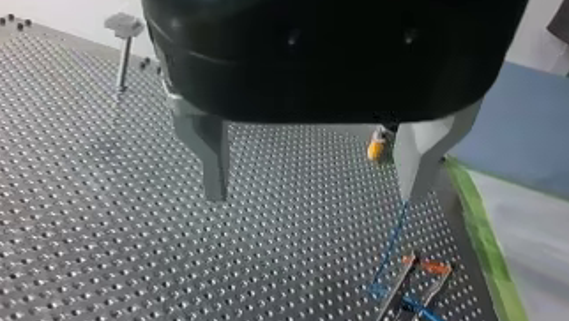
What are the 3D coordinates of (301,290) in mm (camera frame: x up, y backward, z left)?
(-133, -549, -17)

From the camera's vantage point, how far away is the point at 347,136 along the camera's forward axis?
3.074 ft

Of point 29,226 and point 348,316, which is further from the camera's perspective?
point 348,316

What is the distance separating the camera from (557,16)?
1488 mm

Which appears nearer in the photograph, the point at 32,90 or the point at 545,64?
the point at 32,90

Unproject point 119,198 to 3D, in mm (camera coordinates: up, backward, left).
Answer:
(-42, -583, 181)

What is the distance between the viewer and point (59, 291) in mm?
447

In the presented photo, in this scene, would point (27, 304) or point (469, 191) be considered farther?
point (469, 191)

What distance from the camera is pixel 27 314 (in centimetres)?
41.6

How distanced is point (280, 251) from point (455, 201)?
374mm

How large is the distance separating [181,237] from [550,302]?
0.473m

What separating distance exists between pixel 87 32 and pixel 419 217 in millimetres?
1054

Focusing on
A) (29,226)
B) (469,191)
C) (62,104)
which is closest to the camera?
(29,226)

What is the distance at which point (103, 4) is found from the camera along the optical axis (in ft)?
4.510

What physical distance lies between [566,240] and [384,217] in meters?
0.358

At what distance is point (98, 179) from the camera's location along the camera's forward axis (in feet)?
1.972

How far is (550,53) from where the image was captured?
5.063ft

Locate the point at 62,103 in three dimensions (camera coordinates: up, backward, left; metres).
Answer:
(0.078, -0.725, 0.301)

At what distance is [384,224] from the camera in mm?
715

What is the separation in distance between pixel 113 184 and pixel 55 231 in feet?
0.350

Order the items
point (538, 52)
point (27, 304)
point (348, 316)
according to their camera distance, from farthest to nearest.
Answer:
point (538, 52), point (348, 316), point (27, 304)

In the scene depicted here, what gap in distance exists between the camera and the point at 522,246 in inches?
31.42

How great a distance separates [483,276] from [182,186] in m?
0.391
